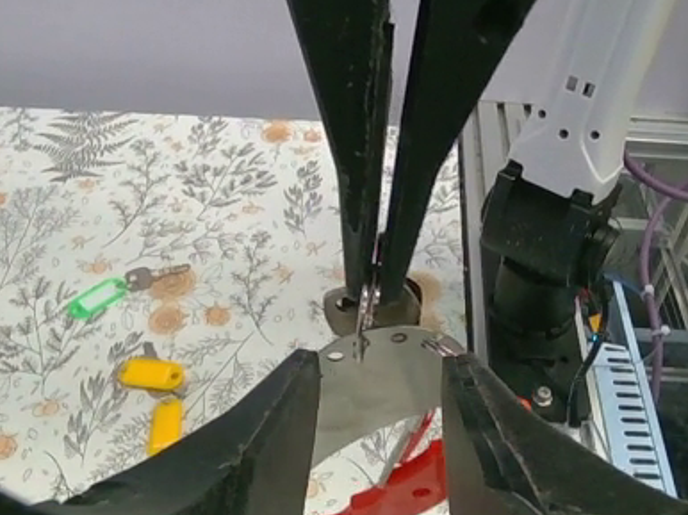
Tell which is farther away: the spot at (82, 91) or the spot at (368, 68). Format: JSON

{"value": "spot at (82, 91)"}

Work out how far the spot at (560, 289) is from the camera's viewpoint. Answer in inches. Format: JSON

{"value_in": 19.1}

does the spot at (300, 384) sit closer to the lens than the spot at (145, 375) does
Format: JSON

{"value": true}

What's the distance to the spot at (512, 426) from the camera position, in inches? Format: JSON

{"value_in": 3.8}

